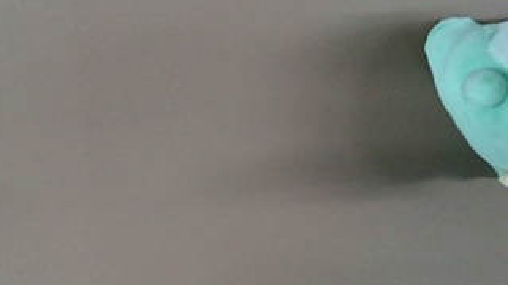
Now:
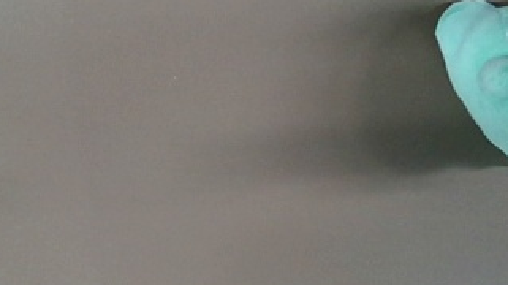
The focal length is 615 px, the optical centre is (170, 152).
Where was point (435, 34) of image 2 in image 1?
[425, 48]
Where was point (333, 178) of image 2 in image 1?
[326, 184]
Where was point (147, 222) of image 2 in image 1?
[148, 223]
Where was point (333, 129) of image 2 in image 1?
[327, 137]
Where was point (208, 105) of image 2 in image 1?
[209, 111]
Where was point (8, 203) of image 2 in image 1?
[16, 201]
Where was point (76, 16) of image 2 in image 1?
[87, 24]
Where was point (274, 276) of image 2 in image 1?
[269, 279]
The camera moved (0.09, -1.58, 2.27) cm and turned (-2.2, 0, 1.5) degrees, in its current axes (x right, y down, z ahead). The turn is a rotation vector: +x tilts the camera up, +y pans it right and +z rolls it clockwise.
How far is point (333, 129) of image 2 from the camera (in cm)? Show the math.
Same point in image 1: (327, 137)
Lens distortion: small
Corrected for the turn = (327, 137) rotated by (2.2, 0, -1.5) degrees = (327, 109)
Shift in y = 109 - 129 = -20 px
Pixels from centre = 109 - 152 = -43 px
Depth = (focal length · move down - pixels from centre · move ahead) / shift = (615 · (-1.58) - (-43) · 2.27) / (-20) = (-971.7 - (-97.61)) / (-20) = -874.09 / (-20) = 43.7 cm
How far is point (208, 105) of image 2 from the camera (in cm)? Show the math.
Same point in image 1: (209, 111)
Lens distortion: small
Corrected for the turn = (209, 111) rotated by (2.2, 0, -1.5) degrees = (208, 86)
Shift in y = 86 - 105 = -19 px
Pixels from centre = 86 - 152 = -66 px
Depth = (focal length · move down - pixels from centre · move ahead) / shift = (615 · (-1.58) - (-66) · 2.27) / (-19) = (-971.7 - (-149.82)) / (-19) = -821.88 / (-19) = 43.3 cm
